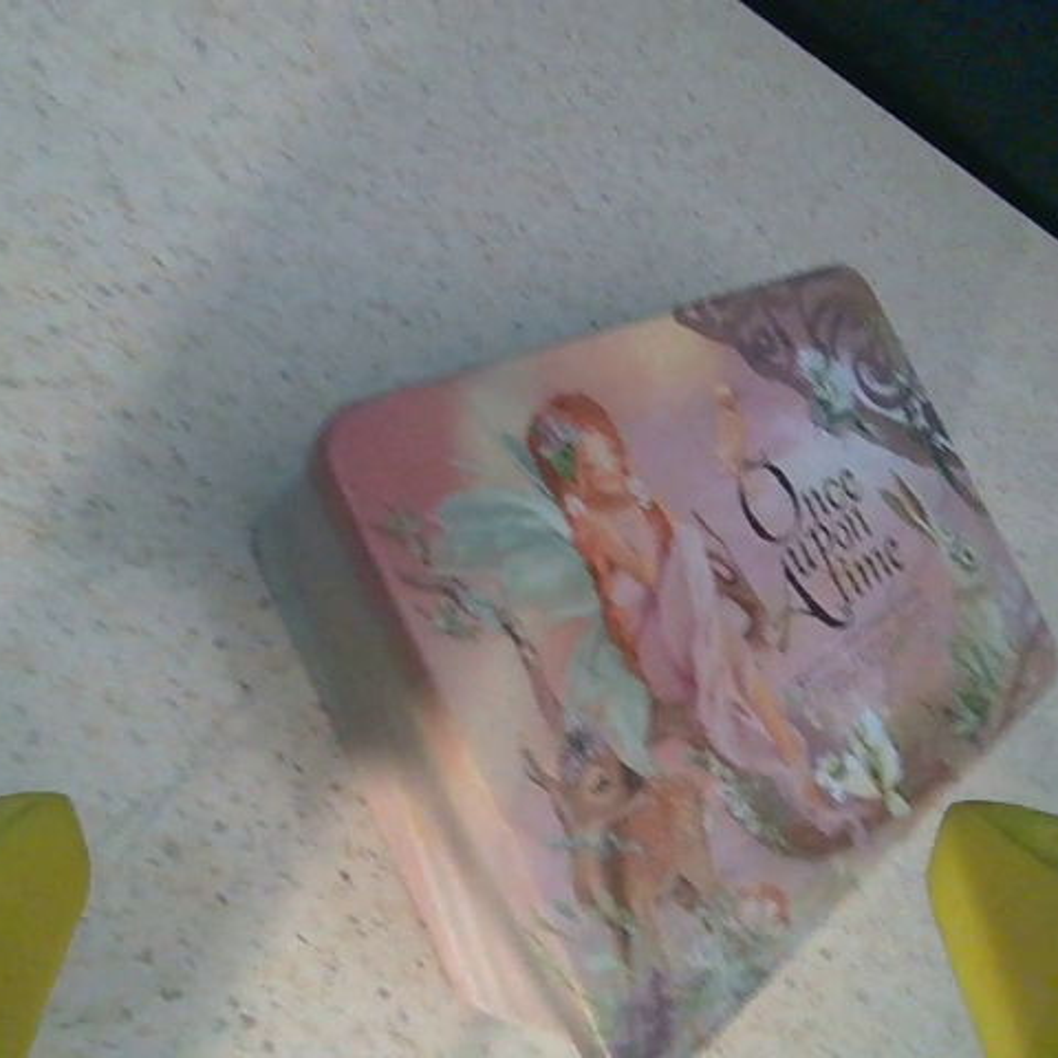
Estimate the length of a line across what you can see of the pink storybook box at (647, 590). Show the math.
Physical size ≈ 17.4 cm
Edges: (535, 355), (808, 928)
Size in the image = sqrt((808 - 535)^2 + (928 - 355)^2) = 635 px
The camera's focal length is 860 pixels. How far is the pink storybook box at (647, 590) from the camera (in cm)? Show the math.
Depth = focal length * physical size / size in the image = 860 * 17.4 / 635 = 23.6 cm
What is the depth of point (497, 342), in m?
0.348
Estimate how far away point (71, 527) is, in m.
0.253
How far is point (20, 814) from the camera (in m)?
0.083
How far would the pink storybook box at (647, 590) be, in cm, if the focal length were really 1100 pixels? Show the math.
Depth = focal length * physical size / size in the image = 1100 * 17.4 / 635 = 30.1 cm
